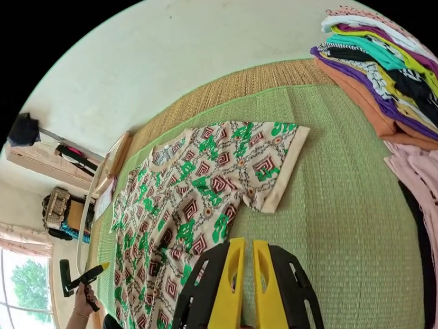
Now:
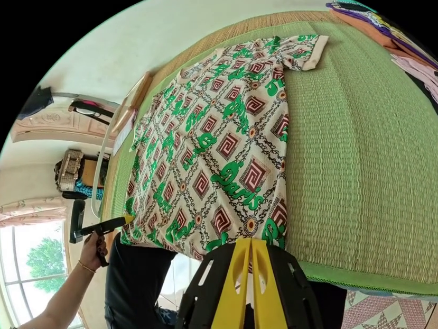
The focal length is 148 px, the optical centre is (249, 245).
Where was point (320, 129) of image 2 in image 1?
hidden
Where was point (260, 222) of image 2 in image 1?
out of view
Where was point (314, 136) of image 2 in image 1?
hidden
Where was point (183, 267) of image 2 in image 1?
hidden
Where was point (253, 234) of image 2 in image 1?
out of view
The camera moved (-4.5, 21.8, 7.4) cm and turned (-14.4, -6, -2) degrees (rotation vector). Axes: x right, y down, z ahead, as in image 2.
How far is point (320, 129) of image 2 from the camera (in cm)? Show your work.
In image 1: hidden, so can't triangulate
Depth ≈ 16.6 cm
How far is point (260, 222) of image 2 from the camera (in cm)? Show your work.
In image 1: out of view, so can't triangulate
Depth ≈ 20.6 cm
